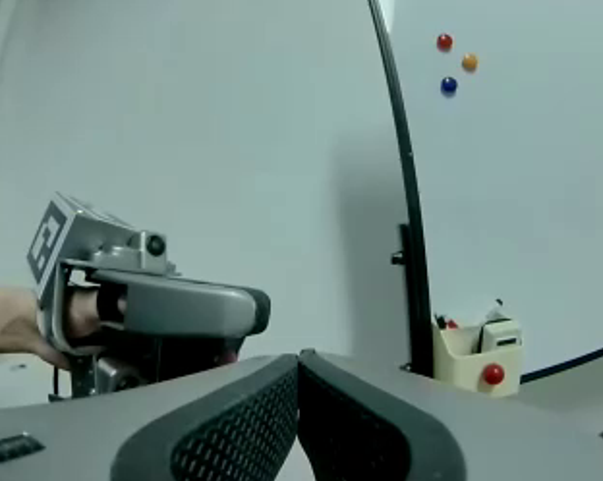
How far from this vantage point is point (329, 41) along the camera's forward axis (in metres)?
0.826

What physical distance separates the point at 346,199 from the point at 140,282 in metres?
0.747

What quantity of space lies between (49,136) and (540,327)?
5.346 feet

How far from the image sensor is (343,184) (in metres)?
0.845

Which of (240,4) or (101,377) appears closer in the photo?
(101,377)

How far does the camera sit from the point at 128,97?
2.919 feet

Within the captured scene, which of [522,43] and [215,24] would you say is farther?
[215,24]

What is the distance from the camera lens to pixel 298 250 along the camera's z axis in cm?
86.5

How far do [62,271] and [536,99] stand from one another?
0.684 m

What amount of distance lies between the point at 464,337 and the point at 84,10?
5.790 ft

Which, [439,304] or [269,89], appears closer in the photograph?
[439,304]

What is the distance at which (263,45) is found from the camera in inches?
33.21

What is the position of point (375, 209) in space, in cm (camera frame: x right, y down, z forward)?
(21.9, -8.9, 84.0)

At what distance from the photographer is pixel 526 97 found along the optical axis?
40.5cm

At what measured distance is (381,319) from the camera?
33.81 inches

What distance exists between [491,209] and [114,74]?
1261 millimetres

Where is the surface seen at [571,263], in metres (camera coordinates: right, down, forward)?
(0.480, 0.054, 0.415)

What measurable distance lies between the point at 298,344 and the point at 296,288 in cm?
17.5

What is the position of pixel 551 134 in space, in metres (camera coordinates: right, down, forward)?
(0.451, -0.180, 0.406)

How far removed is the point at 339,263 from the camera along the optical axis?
0.856 metres

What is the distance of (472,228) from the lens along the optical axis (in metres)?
0.425

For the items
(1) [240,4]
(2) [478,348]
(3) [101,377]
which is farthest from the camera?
(1) [240,4]

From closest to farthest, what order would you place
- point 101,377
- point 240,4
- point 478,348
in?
point 101,377 → point 478,348 → point 240,4
